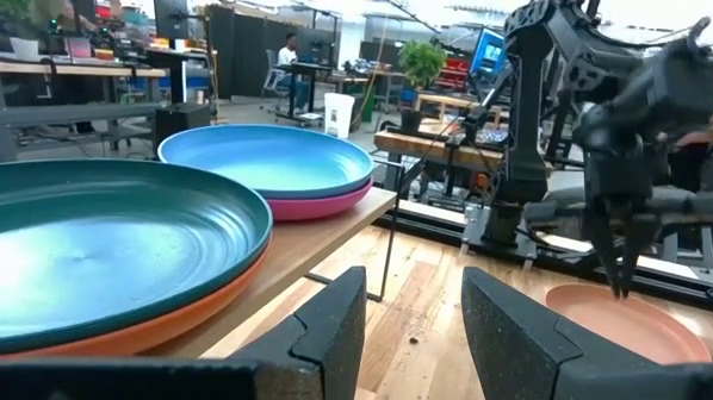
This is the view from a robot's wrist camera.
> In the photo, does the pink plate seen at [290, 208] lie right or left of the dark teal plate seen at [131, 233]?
Right.
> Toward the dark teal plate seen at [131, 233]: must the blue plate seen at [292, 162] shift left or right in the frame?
Left.
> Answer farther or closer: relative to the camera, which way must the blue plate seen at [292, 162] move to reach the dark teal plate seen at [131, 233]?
Closer.
